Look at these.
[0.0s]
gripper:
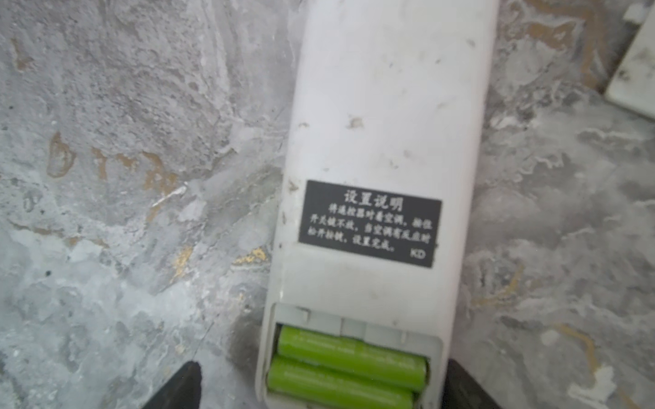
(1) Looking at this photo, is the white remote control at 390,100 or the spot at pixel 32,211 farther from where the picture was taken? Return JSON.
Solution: {"result": "spot at pixel 32,211"}
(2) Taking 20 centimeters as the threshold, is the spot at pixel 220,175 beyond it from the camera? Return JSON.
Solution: {"result": false}
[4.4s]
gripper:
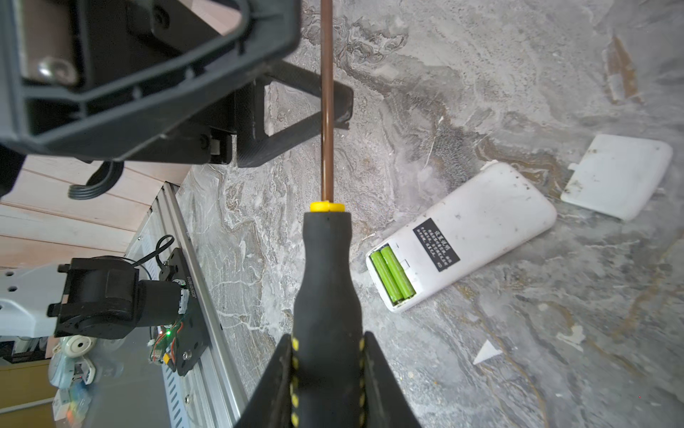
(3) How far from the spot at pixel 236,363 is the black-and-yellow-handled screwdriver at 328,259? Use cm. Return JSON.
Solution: {"result_cm": 29.4}
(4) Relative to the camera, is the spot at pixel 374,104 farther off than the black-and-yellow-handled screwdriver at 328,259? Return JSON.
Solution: {"result": true}
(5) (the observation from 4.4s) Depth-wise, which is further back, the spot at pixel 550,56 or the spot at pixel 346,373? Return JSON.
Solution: {"result": "spot at pixel 550,56"}
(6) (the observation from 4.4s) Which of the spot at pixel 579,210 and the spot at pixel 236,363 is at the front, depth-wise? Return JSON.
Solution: {"result": "spot at pixel 579,210"}
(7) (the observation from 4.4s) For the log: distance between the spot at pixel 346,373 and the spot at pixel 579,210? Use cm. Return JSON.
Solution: {"result_cm": 19.1}
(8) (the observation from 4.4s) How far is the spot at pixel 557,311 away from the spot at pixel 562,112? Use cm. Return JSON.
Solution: {"result_cm": 13.4}
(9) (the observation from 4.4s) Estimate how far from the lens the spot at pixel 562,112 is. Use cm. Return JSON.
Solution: {"result_cm": 17.7}
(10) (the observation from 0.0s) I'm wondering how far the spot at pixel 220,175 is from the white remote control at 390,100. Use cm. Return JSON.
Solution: {"result_cm": 6.3}
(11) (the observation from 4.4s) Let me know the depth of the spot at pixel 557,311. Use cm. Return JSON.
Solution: {"result_cm": 15.2}
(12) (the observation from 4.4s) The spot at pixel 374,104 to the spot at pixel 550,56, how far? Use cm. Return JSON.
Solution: {"result_cm": 15.2}
